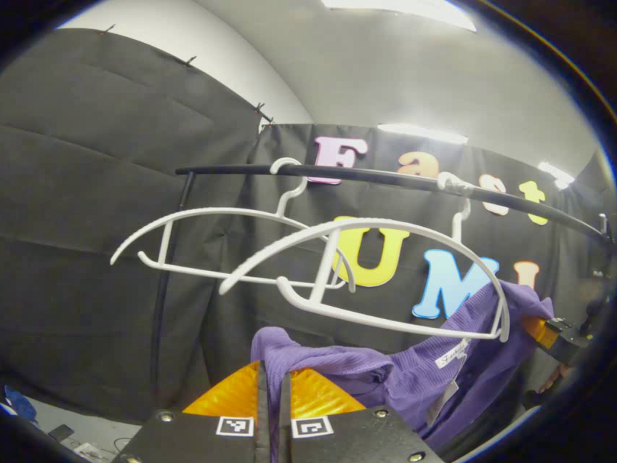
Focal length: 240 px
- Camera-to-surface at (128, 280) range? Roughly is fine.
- 70 cm
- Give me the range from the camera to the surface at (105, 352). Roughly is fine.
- 55 cm
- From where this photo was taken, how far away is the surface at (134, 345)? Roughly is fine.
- 68 cm
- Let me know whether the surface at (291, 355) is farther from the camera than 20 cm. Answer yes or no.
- no
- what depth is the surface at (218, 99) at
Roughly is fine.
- 111 cm
